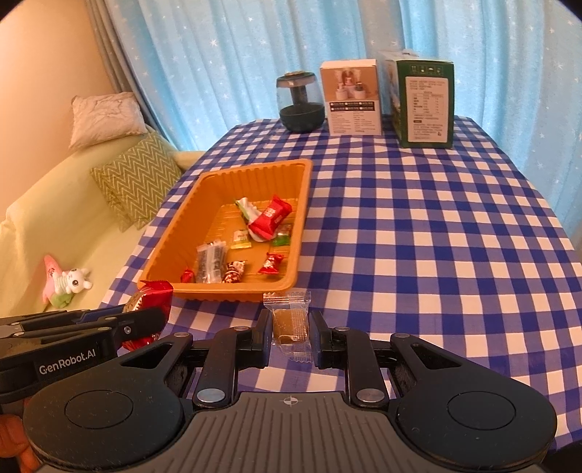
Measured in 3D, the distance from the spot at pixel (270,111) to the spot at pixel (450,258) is 98.5 cm.
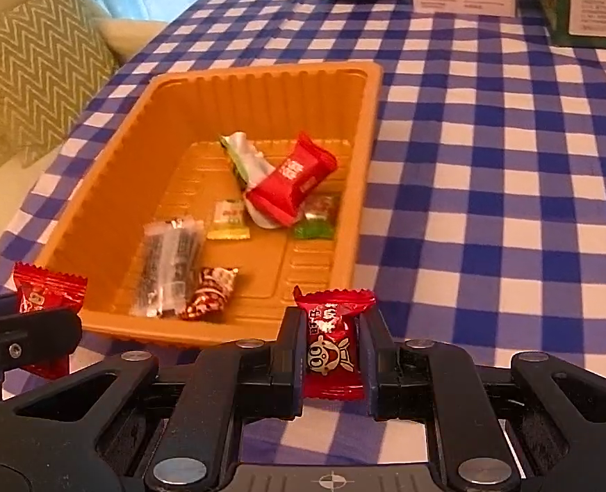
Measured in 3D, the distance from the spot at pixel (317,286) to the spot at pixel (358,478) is 29.3 cm.
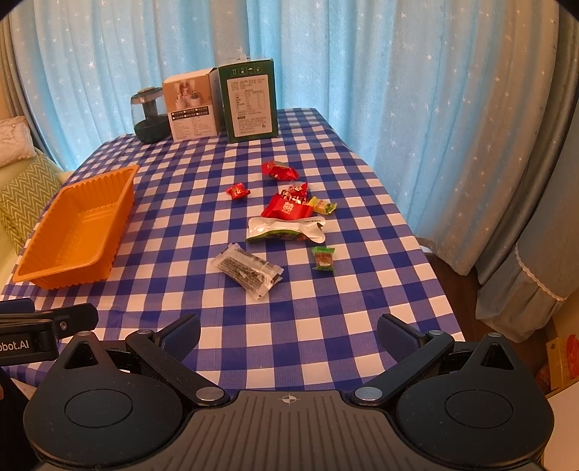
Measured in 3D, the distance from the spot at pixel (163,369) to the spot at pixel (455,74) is 106.5 cm.
